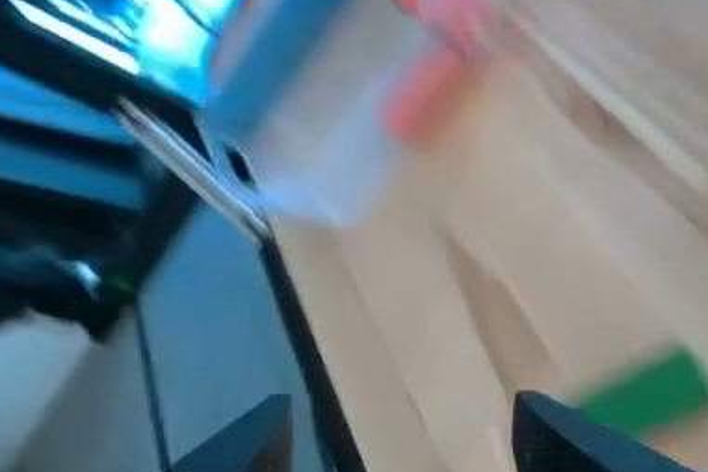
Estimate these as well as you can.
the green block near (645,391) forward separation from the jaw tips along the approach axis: 4.9 in
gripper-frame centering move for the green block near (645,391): 4.3 in right, 2.4 in down
